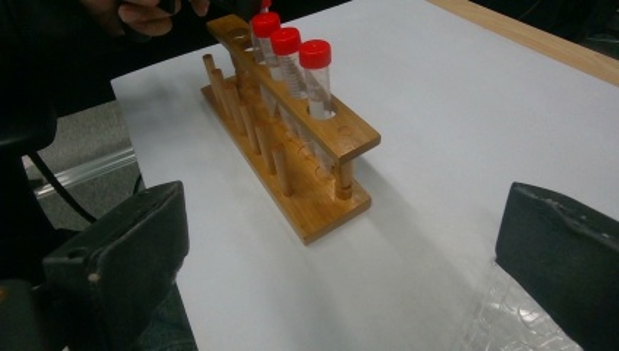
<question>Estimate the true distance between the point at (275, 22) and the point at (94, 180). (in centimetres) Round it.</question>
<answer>124 cm</answer>
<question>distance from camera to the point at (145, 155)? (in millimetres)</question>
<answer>335 mm</answer>
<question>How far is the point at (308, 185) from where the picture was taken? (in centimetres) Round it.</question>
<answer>28 cm</answer>
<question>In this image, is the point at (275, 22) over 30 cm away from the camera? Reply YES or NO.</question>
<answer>NO</answer>
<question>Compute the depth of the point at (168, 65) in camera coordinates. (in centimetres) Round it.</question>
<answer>45 cm</answer>
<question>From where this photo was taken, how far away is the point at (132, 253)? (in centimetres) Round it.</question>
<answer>6 cm</answer>
